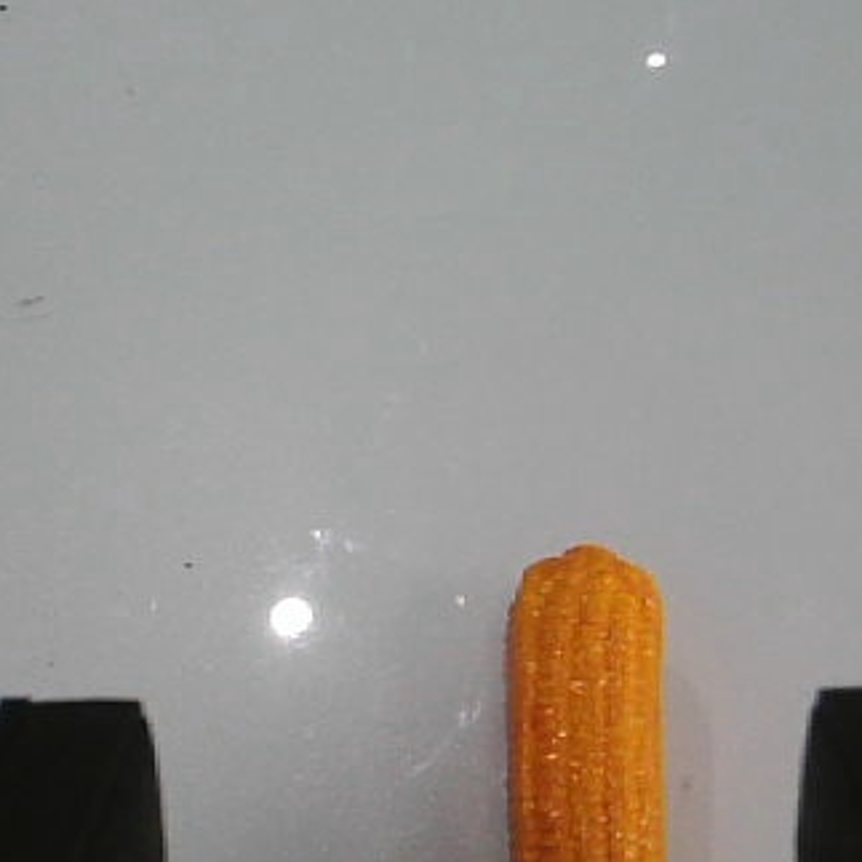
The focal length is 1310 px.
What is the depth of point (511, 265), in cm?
52.2
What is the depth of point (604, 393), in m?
0.476
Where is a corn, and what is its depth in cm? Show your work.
Pixel: (585, 612)
Edges: (510, 803), (662, 800)
Size in the image = sqrt((662 - 510)**2 + (803 - 800)**2) = 152 px
True size ~ 4.0 cm
Distance = focal length * true size / size in the image = 1310 * 4.0 / 152 = 34.5 cm
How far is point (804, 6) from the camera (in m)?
0.597
